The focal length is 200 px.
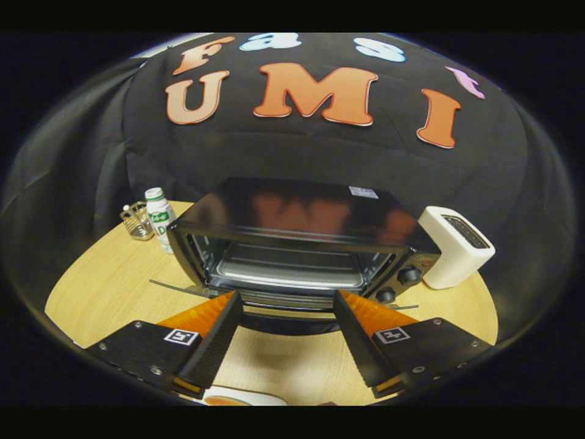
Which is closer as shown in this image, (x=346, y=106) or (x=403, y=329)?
(x=403, y=329)

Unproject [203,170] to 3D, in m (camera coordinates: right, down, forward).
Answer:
(-0.319, -0.205, 0.647)

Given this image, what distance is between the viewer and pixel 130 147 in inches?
23.66

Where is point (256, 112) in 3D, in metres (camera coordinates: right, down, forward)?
(-0.102, -0.356, 0.493)

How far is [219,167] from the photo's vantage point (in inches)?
24.82

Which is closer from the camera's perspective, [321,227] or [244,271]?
[321,227]

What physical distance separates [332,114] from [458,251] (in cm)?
48.9

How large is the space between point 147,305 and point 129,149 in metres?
0.785

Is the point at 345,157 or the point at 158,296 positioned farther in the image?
the point at 345,157

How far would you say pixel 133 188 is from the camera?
74.8 cm

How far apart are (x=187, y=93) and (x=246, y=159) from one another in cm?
35.5

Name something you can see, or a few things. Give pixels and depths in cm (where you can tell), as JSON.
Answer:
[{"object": "white plate", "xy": [244, 399]}, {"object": "rack", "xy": [289, 268], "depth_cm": 33.7}, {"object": "toaster oven", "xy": [295, 244], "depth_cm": 22.1}, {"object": "small bottle", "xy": [160, 216], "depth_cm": 34.6}, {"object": "wire holder", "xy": [137, 221]}, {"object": "wooden table", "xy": [100, 292]}]

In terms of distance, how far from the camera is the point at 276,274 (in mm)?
319

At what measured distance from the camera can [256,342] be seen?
0.253 m

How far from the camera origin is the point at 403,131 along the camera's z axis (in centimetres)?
45.4

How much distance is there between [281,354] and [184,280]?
9.89 inches

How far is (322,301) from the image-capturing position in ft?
0.979

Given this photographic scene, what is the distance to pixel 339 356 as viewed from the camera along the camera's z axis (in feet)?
0.764
